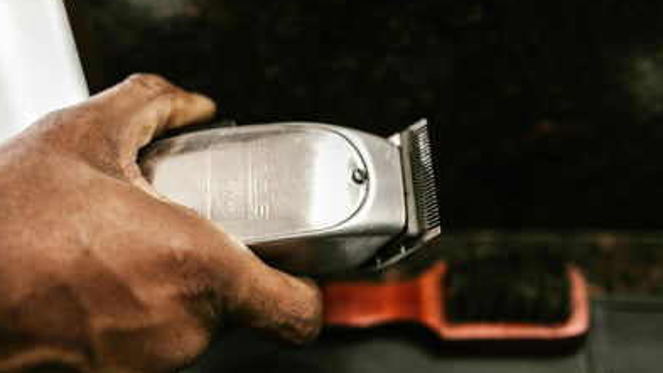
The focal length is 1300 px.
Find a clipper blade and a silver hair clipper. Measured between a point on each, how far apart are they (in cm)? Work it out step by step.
Clipper blade: at (414, 196), depth: about 44.1 cm
Silver hair clipper: at (304, 191), depth: about 42.6 cm
Gap across the image: about 3.7 cm
Depth gap = 44.1 - 42.6 = 1.5 cm
Distance = sqrt(gap across the image^2 + depth gap^2) = sqrt(3.7^2 + 1.5^2) = 4.0 cm
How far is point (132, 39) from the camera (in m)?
0.507
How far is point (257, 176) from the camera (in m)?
0.431
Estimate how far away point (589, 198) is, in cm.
56.5
